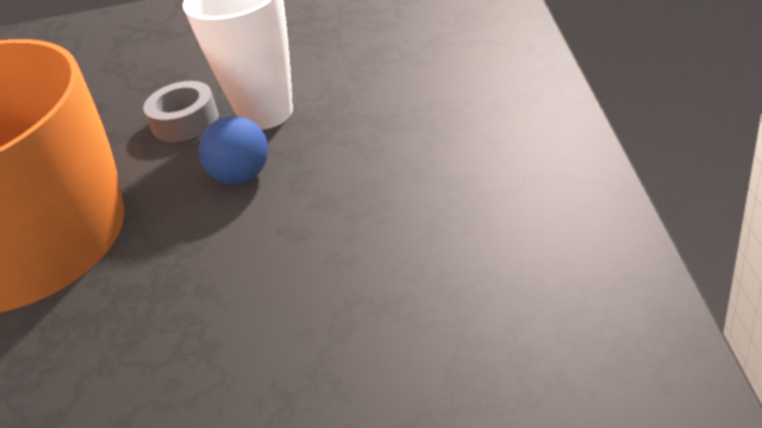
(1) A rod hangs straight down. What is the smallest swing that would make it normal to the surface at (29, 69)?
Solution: about 89°
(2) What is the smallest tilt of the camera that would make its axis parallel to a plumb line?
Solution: about 50°
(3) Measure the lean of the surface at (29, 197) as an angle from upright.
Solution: about 2°
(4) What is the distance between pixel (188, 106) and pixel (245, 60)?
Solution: about 9.7cm
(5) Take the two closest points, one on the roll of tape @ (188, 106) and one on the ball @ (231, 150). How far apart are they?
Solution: about 4.5cm
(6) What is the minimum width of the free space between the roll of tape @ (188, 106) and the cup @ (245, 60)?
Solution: about 1.3cm
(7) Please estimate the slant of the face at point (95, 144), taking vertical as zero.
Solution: about 2°
